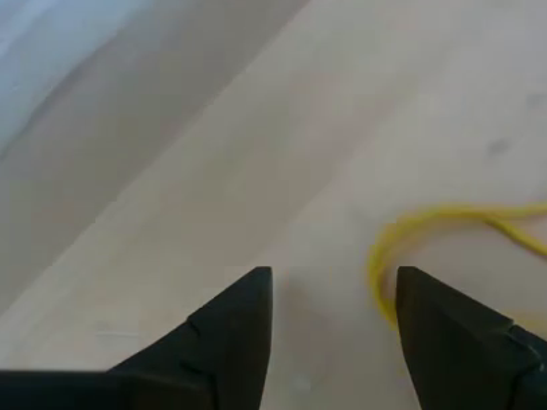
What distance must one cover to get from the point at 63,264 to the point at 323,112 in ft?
0.310

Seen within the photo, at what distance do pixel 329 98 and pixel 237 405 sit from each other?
0.296 feet

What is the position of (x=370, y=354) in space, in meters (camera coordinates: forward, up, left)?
(0.109, -0.038, -0.025)

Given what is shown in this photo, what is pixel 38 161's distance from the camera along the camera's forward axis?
0.504 ft

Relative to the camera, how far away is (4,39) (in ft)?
0.569

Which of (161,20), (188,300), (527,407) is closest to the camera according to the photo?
(527,407)

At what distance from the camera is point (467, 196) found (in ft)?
0.368

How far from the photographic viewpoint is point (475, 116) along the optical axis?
117mm

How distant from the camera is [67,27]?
0.544 ft

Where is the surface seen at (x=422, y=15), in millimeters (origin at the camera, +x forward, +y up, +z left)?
(128, 57, -45)

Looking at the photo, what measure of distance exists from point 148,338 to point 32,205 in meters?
0.064

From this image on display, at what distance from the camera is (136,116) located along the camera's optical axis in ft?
0.483

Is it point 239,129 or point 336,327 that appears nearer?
point 336,327

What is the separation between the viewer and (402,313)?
0.323 feet

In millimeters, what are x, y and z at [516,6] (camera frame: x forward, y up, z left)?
(121, 57, -70)

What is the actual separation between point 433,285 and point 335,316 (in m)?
0.031

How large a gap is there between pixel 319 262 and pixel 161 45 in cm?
9.3

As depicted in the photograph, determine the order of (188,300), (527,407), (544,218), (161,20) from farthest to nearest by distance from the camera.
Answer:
(161,20) > (188,300) > (544,218) > (527,407)

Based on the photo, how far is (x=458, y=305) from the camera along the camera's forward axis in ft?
0.265

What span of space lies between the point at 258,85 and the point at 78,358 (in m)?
0.099

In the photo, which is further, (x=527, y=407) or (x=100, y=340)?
(x=100, y=340)

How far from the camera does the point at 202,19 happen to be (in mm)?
150
